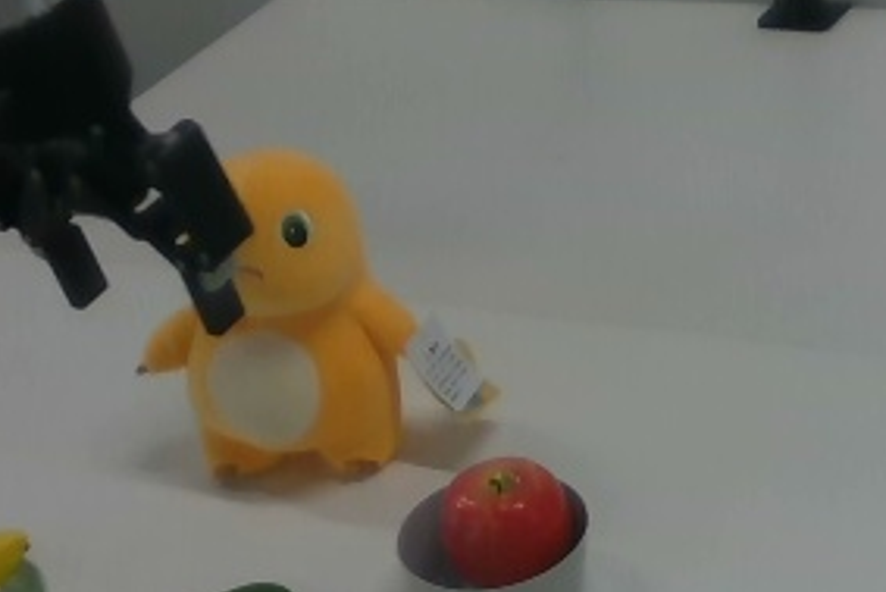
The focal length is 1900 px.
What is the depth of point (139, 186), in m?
0.84
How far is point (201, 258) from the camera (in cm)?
82.2
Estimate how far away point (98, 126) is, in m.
0.81
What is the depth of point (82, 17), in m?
0.79
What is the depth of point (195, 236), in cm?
81.6
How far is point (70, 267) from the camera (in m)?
0.91
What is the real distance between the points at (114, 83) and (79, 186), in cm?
5.0
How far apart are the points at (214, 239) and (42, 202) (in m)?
0.09
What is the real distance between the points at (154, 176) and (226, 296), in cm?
7.3
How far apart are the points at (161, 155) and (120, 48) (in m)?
0.06
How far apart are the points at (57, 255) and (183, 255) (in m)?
0.10
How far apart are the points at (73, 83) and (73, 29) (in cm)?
2.2
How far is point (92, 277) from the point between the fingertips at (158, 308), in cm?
4.5
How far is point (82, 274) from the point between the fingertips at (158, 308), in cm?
4.6
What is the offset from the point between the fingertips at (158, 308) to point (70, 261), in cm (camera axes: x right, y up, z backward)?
-4.4, 2.3, -0.9
